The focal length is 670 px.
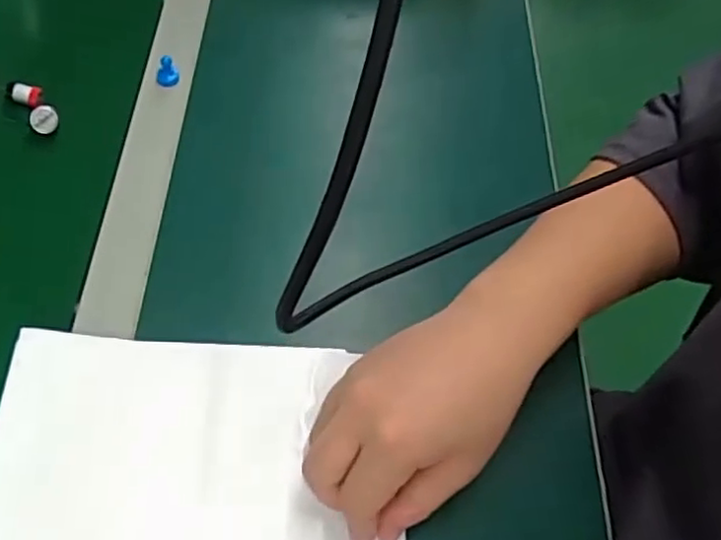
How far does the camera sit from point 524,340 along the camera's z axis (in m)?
0.386

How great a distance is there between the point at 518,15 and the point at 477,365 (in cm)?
45.4

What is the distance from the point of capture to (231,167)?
609 mm

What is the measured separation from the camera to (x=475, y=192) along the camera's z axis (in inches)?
27.36

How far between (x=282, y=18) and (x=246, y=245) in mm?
218

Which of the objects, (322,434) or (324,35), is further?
(324,35)

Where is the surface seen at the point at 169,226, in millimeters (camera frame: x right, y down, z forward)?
(-183, -42, 623)

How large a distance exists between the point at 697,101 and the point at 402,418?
0.278m

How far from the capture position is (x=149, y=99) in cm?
55.7

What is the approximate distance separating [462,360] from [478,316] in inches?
1.34

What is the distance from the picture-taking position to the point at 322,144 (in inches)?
24.66

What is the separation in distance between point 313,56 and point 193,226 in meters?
0.194

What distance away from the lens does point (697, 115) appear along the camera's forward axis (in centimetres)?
43.2

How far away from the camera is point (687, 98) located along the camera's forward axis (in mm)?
456

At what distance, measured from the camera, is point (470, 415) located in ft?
1.180

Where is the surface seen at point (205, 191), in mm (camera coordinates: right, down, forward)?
(-146, -74, 614)

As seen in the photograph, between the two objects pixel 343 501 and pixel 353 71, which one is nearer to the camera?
pixel 343 501

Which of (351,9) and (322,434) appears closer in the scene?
(322,434)

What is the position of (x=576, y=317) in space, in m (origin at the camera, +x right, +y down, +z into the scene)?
(0.120, 0.026, 0.404)

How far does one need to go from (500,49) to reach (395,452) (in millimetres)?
481

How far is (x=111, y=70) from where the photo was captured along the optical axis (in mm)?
1522
